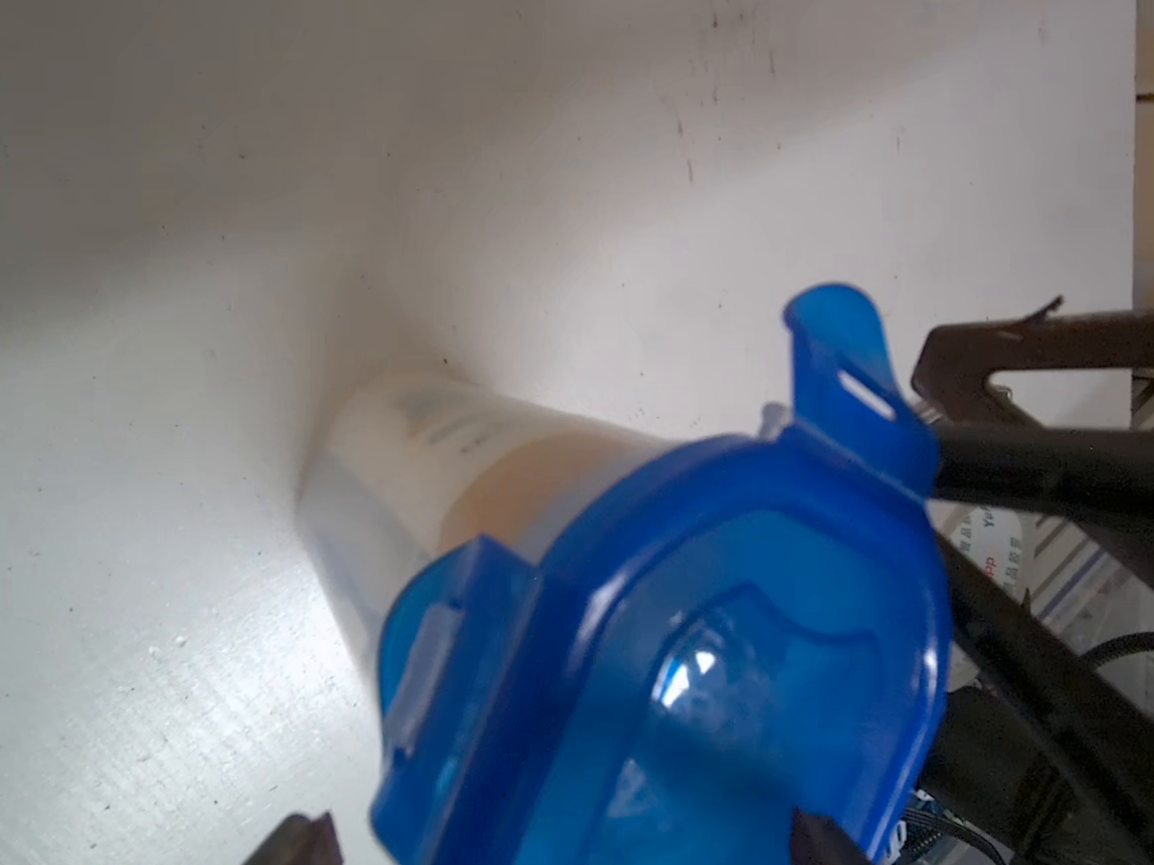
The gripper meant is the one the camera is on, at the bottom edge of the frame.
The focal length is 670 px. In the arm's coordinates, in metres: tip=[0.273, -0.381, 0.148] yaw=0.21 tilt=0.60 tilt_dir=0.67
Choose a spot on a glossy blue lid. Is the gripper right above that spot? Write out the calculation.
Glossy blue lid: pixel (659, 701)
Going straight down, the gripper lands at: (557, 847)
Offset right in the picture ≈ 0.009 m
Offset up in the picture ≈ 0.024 m
Picture right, in the arm's axes = (cos(yaw), sin(yaw)) = (cos(0.21), sin(0.21)) = (0.978, 0.208)
Picture up, in the arm's axes = (-sin(yaw), cos(yaw)) = (-0.208, 0.978)
Move = offset right · picture right + offset up · picture up = 0.009 · (0.978, 0.208) + 0.024 · (-0.208, 0.978) = (0.004, 0.025) m
Goal = tip + move = (0.273, -0.381) + (0.004, 0.025) = (0.277, -0.356) m
Distance to move = √(0.004² + 0.025²) = 0.025 m
Lined up (within 0.02 m)? 0.025 ≥ 0.02, so no
